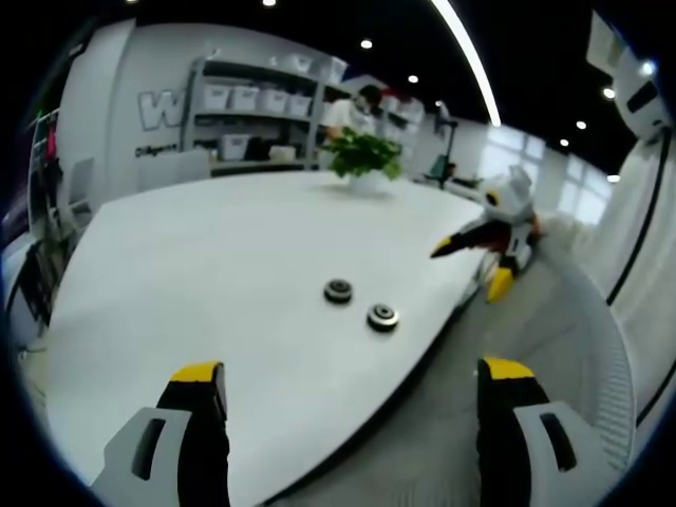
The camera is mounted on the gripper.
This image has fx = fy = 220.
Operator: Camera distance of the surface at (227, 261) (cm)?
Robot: 36.7
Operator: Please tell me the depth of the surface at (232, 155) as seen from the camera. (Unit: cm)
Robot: 201.4
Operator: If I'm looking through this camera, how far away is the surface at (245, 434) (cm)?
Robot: 13.9
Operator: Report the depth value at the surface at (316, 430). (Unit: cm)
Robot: 16.0
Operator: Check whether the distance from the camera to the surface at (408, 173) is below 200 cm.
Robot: nope
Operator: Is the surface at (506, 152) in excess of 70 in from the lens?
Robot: yep
